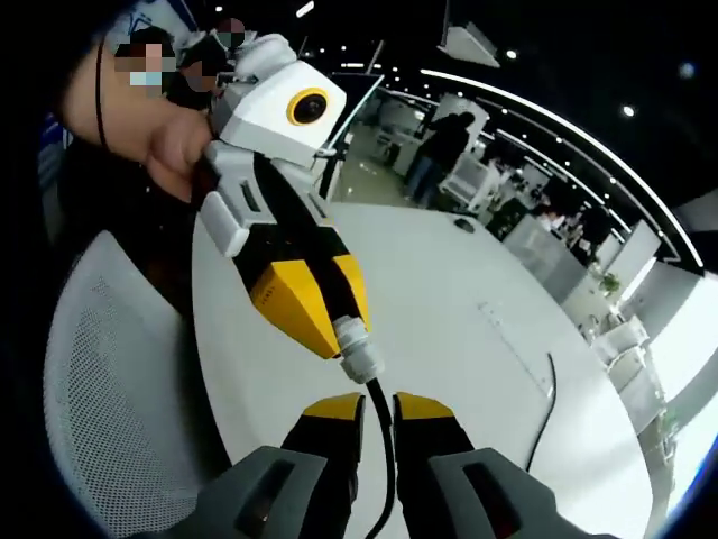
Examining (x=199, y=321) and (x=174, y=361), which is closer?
(x=174, y=361)

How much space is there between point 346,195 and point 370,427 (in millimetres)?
2530

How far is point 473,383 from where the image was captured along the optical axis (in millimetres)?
365

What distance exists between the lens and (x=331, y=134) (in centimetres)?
51.8

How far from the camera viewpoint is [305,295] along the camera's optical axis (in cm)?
9.9

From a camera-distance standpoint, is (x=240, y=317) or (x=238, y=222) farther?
(x=240, y=317)

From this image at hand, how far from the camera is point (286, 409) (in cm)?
23.7

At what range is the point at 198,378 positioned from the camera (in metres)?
0.220

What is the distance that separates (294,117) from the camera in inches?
4.24

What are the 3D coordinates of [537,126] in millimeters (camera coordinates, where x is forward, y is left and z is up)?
(2866, -3100, 2824)

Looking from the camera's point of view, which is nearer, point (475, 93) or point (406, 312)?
point (406, 312)

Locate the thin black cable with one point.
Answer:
[389, 449]

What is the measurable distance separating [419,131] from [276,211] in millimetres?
4838

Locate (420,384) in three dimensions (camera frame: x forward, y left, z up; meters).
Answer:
(0.331, -0.076, -0.160)

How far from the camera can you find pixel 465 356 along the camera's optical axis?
1.335 ft

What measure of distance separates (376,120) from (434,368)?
17.078ft

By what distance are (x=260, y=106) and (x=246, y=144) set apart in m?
0.025

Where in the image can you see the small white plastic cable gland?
(357, 341)

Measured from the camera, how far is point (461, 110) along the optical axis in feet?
11.426
